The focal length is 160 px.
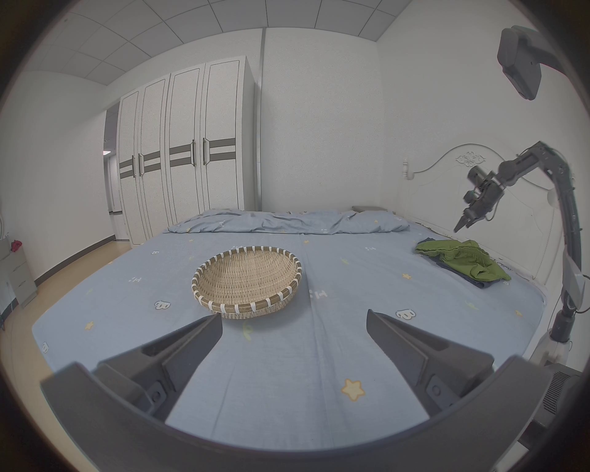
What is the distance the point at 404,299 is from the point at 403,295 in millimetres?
18

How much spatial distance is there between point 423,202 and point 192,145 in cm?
205.6

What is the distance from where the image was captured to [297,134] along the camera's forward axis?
1.639m

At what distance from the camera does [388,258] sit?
60.1 centimetres

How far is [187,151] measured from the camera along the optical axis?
3.804ft

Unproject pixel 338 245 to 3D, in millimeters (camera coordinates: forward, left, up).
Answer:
(732, -201, -39)

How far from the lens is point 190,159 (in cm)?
118.7

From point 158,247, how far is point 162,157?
1.095 metres

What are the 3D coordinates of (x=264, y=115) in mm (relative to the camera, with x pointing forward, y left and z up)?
(1539, 354, 1385)

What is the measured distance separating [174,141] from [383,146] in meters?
2.320

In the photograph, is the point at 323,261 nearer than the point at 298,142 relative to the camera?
Yes

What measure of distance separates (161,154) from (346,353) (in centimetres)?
190.7

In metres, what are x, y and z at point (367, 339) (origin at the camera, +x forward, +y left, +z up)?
(0.267, -0.145, -0.204)

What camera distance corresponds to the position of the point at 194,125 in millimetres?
1090

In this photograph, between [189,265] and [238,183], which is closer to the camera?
[189,265]

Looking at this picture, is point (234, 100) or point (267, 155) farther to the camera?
point (267, 155)

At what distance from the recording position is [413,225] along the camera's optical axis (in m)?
1.096

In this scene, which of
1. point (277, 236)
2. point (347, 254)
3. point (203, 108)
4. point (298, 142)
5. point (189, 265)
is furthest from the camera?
point (298, 142)

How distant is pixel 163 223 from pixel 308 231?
1519 mm

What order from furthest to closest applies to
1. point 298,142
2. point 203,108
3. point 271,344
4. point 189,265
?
1. point 298,142
2. point 203,108
3. point 189,265
4. point 271,344

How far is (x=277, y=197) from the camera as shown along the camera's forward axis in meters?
1.866

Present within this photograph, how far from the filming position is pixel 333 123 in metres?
1.606

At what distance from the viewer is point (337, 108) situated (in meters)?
1.543
